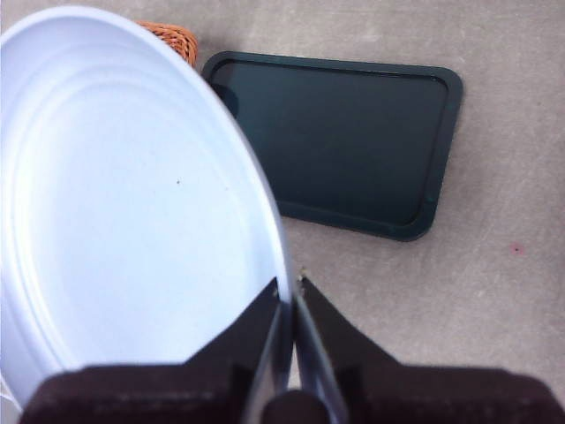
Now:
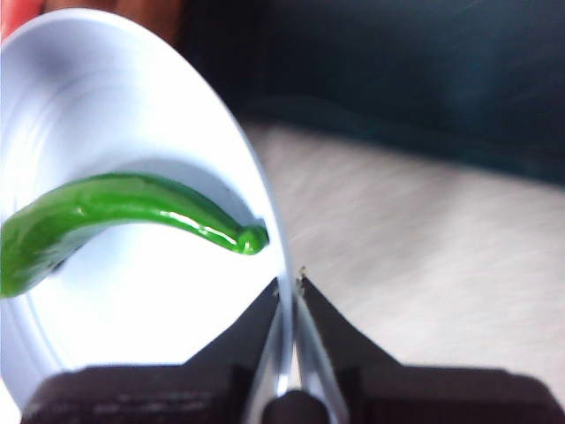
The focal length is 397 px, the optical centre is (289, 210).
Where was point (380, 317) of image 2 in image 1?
hidden
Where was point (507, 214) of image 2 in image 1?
[341, 246]
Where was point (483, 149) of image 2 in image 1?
[330, 214]
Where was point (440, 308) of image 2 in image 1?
hidden
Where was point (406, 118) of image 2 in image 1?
[294, 199]
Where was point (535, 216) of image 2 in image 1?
[354, 247]
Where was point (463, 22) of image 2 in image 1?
[321, 157]
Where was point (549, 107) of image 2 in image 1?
[357, 195]
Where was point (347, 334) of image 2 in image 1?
on the gripper
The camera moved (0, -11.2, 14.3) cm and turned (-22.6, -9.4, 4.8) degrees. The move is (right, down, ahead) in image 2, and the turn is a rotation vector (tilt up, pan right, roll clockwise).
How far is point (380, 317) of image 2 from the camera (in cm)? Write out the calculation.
In image 1: hidden, so can't triangulate
Estimated depth ≈ 21.3 cm
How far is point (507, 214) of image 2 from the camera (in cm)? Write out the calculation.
In image 1: (341, 246)
Lens distortion: small
Corrected for the turn = (341, 246) rotated by (22.6, 9.4, -4.8) degrees = (410, 76)
Parallax in y = 76 − 214 = -138 px
Pixels from centre = 76 − 210 = -134 px
Depth = (focal length × move down − pixels from centre × move ahead) ÷ parallax = (397 × (-11.2) − (-134) × 14.3) ÷ (-138) = (-4446.4 − (-1916.2)) ÷ (-138) = -2530.2 ÷ (-138) = 18.3 cm
